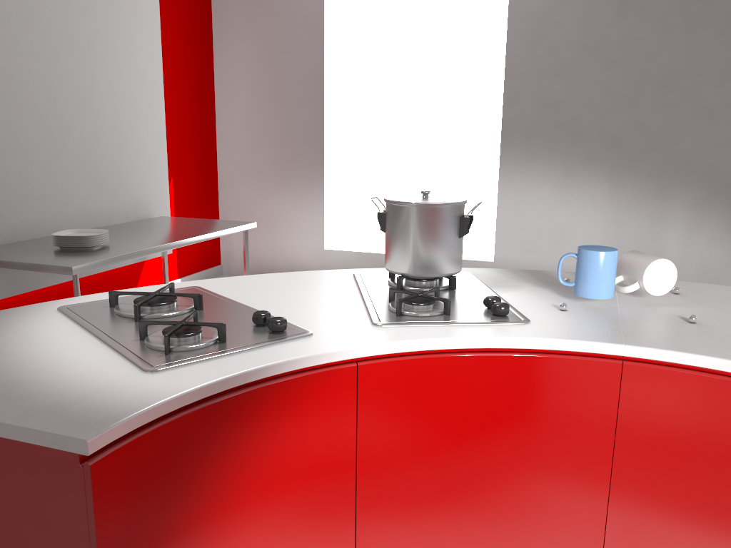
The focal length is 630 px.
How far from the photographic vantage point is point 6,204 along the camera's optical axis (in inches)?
124

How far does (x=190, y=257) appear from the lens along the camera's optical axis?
5202mm

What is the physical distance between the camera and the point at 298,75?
16.6 feet

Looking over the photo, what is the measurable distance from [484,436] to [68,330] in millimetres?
762

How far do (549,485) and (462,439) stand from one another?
183mm

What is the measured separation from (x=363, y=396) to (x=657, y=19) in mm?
4103

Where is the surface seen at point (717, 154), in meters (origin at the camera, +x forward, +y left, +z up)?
(4.20, -2.34, 0.79)

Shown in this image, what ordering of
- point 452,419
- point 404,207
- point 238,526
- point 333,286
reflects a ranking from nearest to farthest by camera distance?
point 238,526 → point 452,419 → point 404,207 → point 333,286

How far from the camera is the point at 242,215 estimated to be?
18.0 feet

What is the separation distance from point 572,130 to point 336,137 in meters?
1.92

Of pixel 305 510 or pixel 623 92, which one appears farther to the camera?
pixel 623 92

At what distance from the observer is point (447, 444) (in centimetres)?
114

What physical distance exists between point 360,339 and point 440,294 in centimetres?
35

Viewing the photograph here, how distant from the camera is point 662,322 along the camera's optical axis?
3.97 ft

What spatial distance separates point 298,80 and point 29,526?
4.68m

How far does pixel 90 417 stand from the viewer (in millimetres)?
769

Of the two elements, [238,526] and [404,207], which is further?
[404,207]

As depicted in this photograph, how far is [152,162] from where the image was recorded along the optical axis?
4.19 meters

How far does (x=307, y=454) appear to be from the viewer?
1.03 meters

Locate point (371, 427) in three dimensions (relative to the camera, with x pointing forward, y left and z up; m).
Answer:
(1.09, -0.01, -0.26)

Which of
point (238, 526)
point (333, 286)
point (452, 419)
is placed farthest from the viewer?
point (333, 286)

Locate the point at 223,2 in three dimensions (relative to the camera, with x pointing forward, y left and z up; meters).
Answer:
(5.15, 1.15, 2.21)

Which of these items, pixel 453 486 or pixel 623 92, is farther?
pixel 623 92
